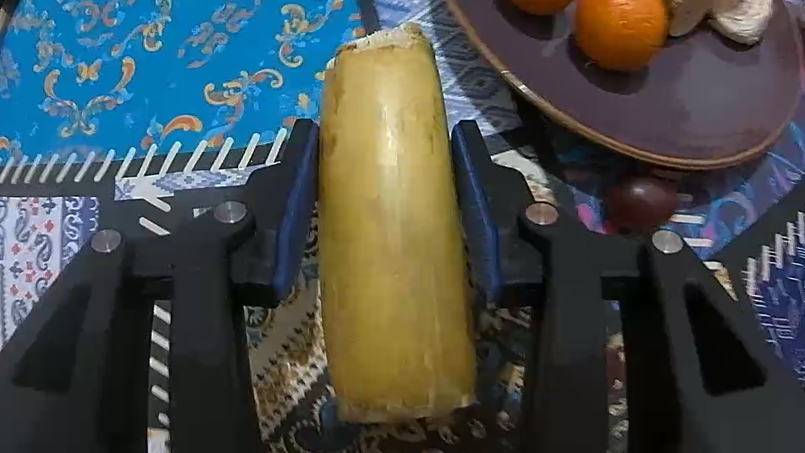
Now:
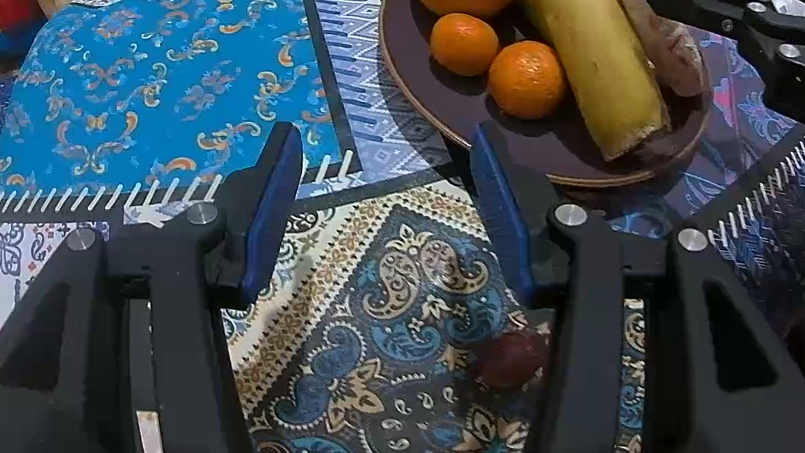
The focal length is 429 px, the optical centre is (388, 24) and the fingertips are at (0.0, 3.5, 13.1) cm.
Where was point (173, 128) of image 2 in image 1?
[177, 77]
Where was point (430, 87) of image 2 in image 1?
[497, 29]
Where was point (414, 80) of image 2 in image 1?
[479, 19]
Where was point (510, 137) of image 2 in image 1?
[596, 95]
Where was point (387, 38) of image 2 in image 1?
out of view
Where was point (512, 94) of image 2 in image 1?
[614, 39]
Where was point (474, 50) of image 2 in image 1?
out of view
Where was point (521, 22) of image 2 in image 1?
out of view
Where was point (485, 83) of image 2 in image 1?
[564, 25]
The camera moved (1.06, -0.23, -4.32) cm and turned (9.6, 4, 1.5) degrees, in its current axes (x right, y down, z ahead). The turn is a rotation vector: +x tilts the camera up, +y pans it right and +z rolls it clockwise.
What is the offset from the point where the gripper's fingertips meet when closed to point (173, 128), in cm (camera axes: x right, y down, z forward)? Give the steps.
Same point in image 1: (177, 77)
Lens distortion: too large to triangulate
Depth ≈ 18.7 cm
Right of the camera ≈ -10.5 cm
Down from the camera ≈ 5.1 cm
From the fingertips = (right, down, depth) - fingertips = (-10.5, 5.1, 18.7) - (0.0, 3.5, 13.1) = (-10.5, 1.6, 5.6) cm
Is that point where the fingertips would close? no
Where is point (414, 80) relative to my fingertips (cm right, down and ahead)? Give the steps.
Same point in image 1: (479, 19)
Lens distortion: small
Corrected for the turn = (479, 19) rotated by (-9.6, -4, -1.5) degrees = (450, 89)
Parallax in x = 450 - 414 = 36 px
Pixels from centre = 450 - 388 = 62 px
Depth = (focal length * move right - pixels from centre * move ahead) / parallax = (429 * 1.06 - 62 * (-4.32)) / 36 = (454.74 - (-267.84)) / 36 = 722.58 / 36 = 20.1 cm
Right of the camera = (x - centre x) * depth / focal length = (414 - 388) * 20.1 / 429 = 1.2 cm
Down from the camera = (y - centre y) * depth / focal length = (80 - 24) * 20.1 / 429 = 2.6 cm
From the fingertips = (right, down, depth) - fingertips = (1.2, 2.6, 20.1) - (0.0, 3.5, 13.1) = (1.2, -0.9, 7.0) cm
Is that point where the fingertips would close? no
